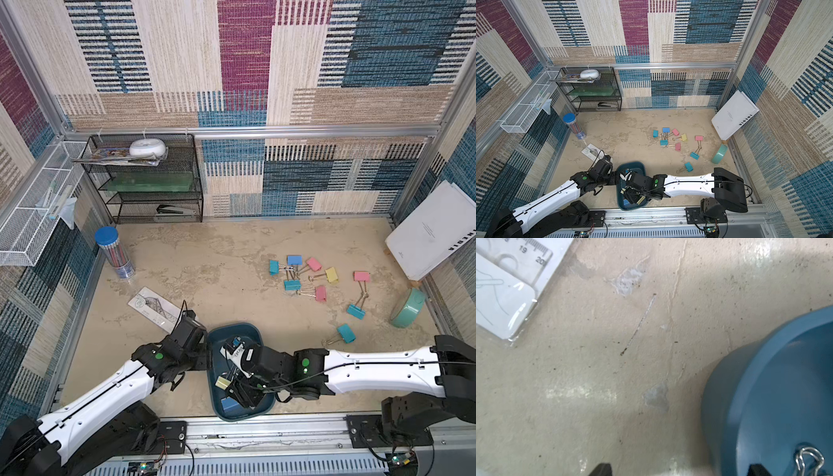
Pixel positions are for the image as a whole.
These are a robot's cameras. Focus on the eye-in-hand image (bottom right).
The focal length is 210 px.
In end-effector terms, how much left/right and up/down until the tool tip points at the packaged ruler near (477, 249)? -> 10.3 centimeters left and 8.6 centimeters up.
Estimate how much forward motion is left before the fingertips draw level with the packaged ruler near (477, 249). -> About 5.2 centimeters.
